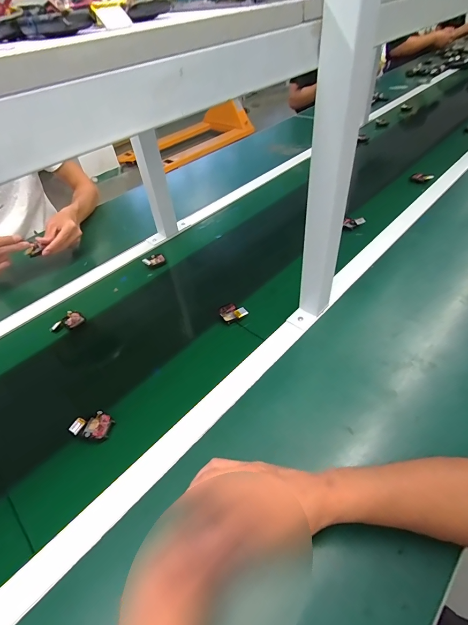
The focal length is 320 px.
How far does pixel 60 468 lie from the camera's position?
0.430 m

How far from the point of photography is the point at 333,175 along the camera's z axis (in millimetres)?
398

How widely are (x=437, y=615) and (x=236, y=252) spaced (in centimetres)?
61.0

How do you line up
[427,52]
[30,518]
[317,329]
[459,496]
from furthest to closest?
[427,52], [317,329], [30,518], [459,496]

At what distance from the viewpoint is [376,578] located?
322mm

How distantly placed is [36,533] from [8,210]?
0.803 meters

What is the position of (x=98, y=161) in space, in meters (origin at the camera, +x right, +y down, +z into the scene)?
(-0.998, -1.108, 2.348)

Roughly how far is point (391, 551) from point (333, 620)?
8.7 cm

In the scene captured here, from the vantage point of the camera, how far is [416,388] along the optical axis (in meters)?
0.459

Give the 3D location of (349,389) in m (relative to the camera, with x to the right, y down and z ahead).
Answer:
(0.172, 0.115, 0.474)

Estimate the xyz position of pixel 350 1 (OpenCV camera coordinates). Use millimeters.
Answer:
(104, -278, 286)

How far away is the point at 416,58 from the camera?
1718mm

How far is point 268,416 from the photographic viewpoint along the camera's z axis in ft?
1.473

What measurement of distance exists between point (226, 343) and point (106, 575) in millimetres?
346

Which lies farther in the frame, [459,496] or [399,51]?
[399,51]

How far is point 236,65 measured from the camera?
0.273 metres

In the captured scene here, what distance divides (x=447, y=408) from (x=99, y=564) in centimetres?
47.4

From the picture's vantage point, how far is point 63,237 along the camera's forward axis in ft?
2.334

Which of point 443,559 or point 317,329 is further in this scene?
point 317,329

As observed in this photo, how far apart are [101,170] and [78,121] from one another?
2547 millimetres

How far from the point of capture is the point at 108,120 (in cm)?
21.8

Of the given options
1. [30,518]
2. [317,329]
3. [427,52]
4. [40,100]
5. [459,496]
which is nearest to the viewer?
[40,100]

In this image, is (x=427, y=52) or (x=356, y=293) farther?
(x=427, y=52)
